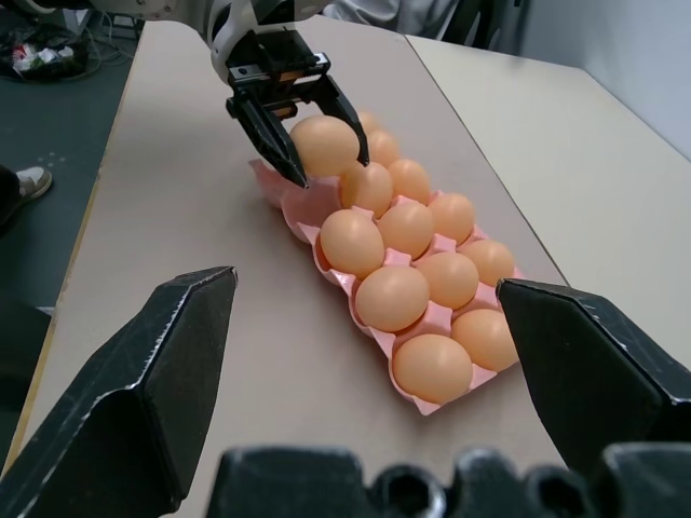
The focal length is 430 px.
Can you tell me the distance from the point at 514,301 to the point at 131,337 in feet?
0.25

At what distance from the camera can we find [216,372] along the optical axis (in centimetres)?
8.5

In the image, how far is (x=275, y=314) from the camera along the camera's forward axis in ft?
0.92

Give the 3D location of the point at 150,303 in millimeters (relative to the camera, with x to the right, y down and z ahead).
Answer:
(-32, 8, 71)

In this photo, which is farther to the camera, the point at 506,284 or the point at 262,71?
the point at 262,71

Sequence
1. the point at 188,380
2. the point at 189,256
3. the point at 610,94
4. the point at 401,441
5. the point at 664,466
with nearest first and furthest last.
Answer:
the point at 664,466 < the point at 188,380 < the point at 401,441 < the point at 189,256 < the point at 610,94

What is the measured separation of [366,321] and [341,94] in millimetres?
168

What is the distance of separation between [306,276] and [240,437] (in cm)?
12.1

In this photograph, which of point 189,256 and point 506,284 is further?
point 189,256

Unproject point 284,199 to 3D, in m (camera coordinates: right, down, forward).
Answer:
(-0.041, -0.042, 0.309)

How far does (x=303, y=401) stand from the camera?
244 mm

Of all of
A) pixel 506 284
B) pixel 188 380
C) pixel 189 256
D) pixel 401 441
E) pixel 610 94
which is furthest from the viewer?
pixel 610 94

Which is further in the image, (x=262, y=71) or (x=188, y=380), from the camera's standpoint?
(x=262, y=71)

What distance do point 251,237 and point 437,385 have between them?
0.17 metres

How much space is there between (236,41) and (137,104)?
169 mm

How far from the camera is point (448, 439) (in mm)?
251

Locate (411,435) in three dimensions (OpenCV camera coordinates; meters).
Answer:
(0.041, 0.104, 0.247)

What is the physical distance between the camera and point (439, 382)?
233mm

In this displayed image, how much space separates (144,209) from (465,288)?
23.4cm

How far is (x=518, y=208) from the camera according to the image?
438 mm

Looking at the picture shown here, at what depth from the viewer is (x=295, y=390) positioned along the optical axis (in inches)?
9.74

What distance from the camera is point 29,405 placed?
204mm

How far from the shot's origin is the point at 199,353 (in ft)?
0.25
